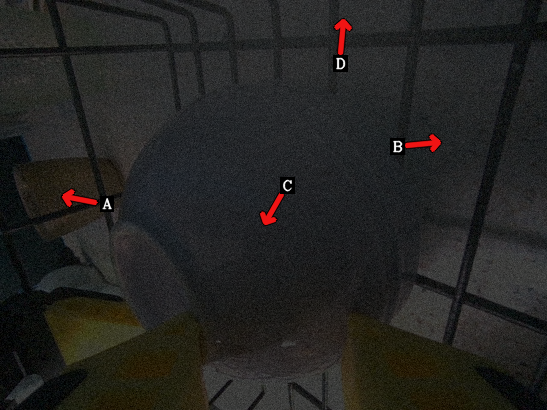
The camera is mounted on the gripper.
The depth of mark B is 11.9 centimeters.
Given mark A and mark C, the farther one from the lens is mark A.
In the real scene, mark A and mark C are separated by 27.9 centimeters, point to point.
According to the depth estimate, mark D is 12.9 centimeters from the camera.
